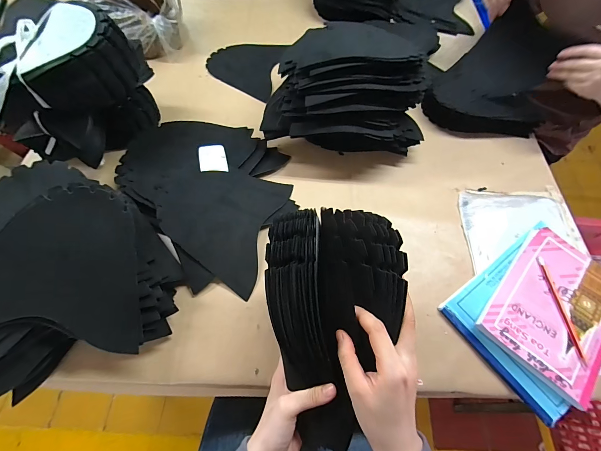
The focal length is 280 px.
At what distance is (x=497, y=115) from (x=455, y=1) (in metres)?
0.540

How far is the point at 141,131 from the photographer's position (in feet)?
2.030

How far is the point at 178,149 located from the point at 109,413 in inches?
40.78

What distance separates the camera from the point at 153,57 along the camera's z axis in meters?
0.777

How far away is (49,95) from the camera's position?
48.8 cm

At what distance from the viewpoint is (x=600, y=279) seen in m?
0.503

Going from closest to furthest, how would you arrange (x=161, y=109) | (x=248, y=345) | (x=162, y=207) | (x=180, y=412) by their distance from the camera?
(x=248, y=345)
(x=162, y=207)
(x=161, y=109)
(x=180, y=412)

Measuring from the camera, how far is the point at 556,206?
590mm

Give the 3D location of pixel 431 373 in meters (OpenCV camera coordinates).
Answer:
(0.211, 0.238, 0.455)

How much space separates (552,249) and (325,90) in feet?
1.664

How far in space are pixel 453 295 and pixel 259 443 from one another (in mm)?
391

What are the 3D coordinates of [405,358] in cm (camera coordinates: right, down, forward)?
(10.1, 12.8, 27.3)

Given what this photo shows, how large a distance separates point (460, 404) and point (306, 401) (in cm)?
108.6

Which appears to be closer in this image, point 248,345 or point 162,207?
point 248,345

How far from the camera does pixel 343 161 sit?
0.652m

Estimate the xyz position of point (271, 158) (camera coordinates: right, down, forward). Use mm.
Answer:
(-65, -150, 635)

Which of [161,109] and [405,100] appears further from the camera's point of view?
[161,109]

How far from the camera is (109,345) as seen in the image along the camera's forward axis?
400mm

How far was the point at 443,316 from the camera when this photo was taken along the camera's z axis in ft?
1.615

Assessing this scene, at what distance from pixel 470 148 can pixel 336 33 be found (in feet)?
1.274

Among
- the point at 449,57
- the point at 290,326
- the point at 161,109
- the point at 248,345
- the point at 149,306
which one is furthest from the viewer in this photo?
the point at 449,57

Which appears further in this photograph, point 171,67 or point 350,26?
point 171,67

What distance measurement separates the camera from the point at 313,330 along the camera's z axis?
0.937 feet
